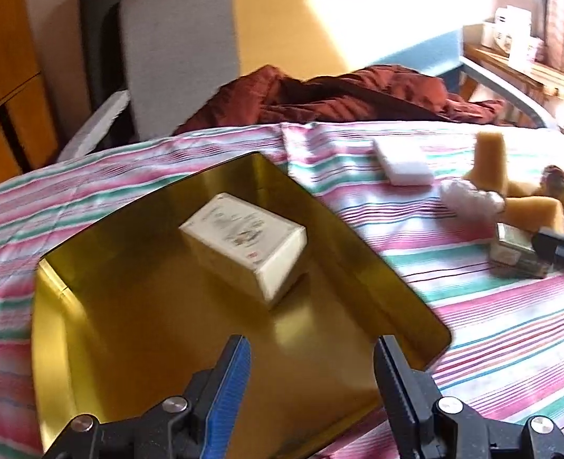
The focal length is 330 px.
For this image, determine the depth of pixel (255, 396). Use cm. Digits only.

21.0

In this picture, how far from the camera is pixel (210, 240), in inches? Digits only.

10.2

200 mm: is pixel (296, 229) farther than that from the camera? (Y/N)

Y

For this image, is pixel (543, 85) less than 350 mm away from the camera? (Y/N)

N

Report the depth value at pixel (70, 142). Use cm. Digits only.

67.3

